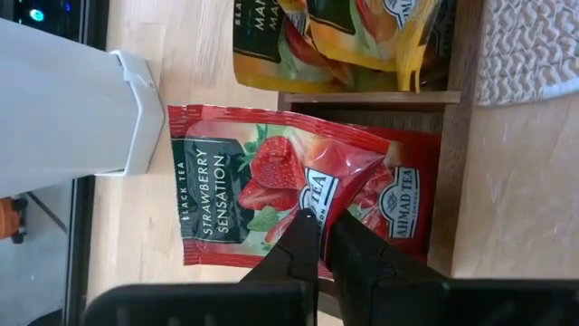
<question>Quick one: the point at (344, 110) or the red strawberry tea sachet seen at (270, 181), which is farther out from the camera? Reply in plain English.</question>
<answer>Looks like the point at (344, 110).</answer>
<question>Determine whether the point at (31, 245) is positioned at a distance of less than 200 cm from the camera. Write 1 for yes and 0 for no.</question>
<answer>0</answer>
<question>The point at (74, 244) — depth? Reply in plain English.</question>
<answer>Depth: 36.3 cm.</answer>
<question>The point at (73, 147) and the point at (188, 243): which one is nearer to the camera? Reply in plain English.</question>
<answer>The closer one is the point at (188, 243).</answer>
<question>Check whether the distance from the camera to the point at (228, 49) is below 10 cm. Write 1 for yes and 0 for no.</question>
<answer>0</answer>
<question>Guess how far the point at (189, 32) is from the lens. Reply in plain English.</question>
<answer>I'd say 25.0 cm.</answer>
